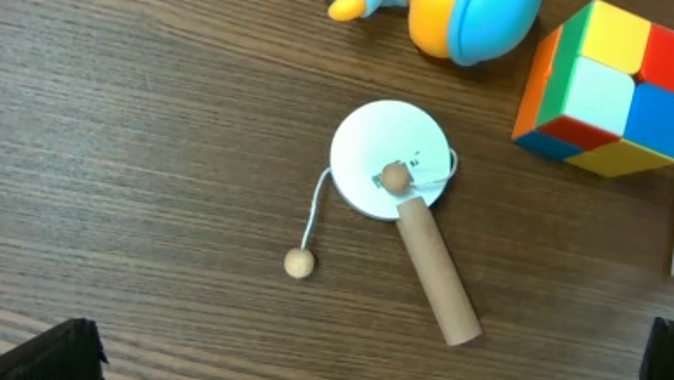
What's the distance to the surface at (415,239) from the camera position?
about 22.5 cm
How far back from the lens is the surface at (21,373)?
about 8.0 cm
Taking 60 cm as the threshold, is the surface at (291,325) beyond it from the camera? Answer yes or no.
no
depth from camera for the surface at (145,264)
about 23.2 cm
